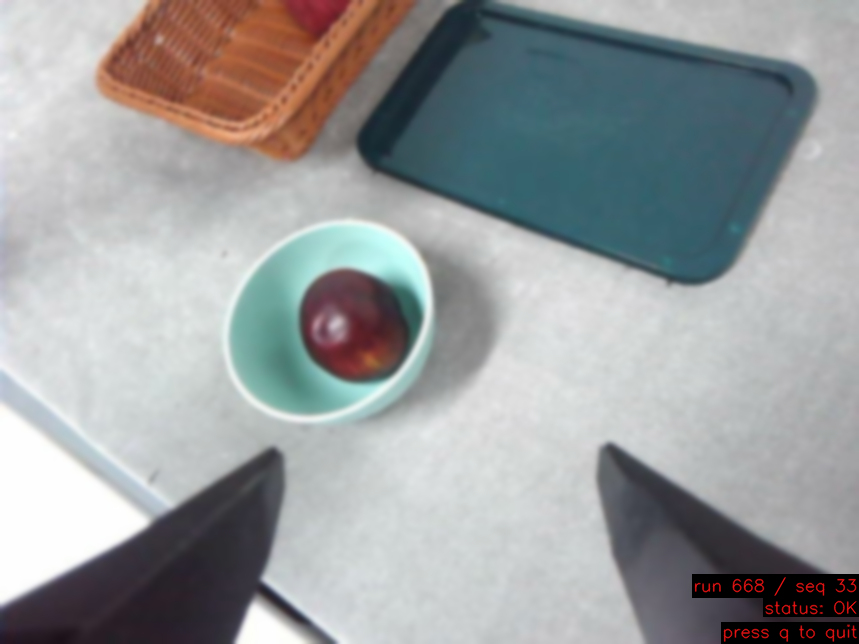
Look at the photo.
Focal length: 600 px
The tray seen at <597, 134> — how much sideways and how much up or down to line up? Right: 4.0 inches; up: 1.7 inches.
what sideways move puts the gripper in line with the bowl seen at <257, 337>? Left: 4.2 inches.
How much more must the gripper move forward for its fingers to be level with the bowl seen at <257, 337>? 8.7 inches.
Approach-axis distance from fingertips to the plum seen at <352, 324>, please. 7.6 inches.
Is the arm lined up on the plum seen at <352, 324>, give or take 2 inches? No.
